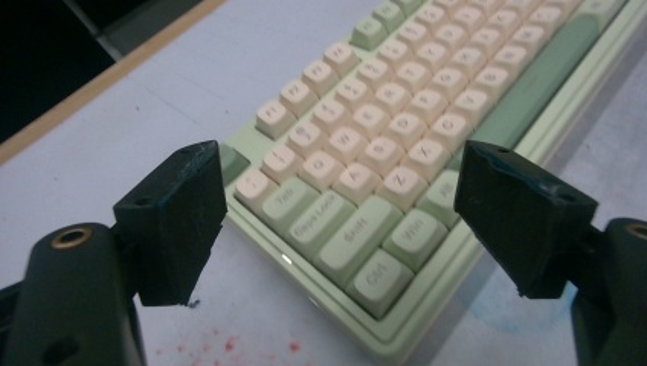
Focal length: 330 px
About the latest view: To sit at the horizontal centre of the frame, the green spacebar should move left.
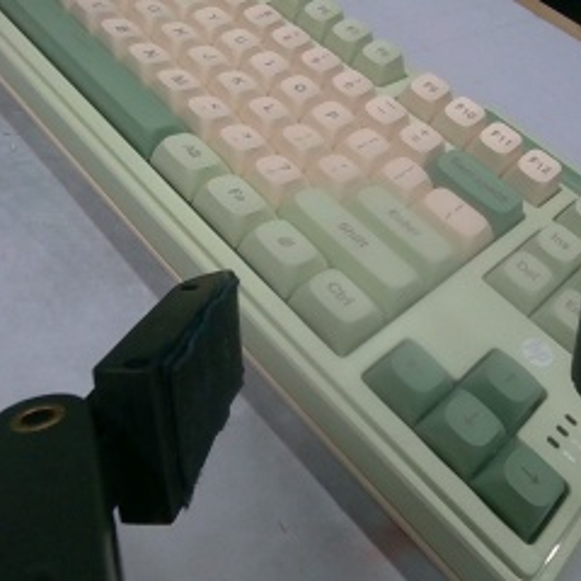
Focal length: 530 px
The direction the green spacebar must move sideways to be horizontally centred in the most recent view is right.
